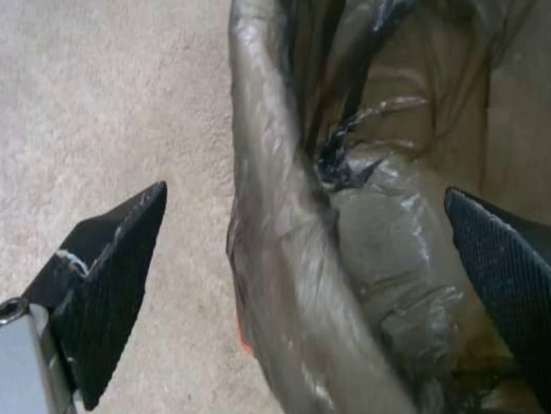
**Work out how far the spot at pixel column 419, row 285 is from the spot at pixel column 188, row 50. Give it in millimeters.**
296 millimeters

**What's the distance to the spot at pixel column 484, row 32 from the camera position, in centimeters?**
23.0 centimeters

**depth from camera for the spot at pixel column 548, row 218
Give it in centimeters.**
25.5 centimeters

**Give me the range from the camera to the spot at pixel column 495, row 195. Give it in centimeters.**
28.9 centimeters

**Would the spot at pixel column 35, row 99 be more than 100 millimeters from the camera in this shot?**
yes

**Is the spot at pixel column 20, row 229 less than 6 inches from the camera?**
no

